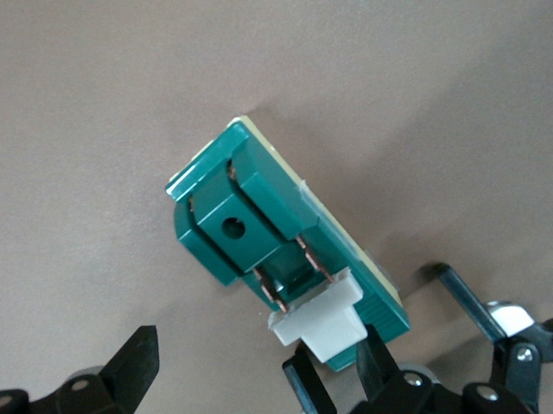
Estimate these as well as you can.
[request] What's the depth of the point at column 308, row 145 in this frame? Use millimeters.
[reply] 154 mm.
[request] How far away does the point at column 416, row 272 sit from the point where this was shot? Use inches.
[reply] 6.7 in.
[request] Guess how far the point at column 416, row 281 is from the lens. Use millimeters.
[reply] 172 mm, roughly.
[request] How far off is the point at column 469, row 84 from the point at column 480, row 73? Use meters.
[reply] Around 0.006 m.
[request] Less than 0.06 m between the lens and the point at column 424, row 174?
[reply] no
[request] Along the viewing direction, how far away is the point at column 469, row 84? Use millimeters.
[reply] 140 mm.
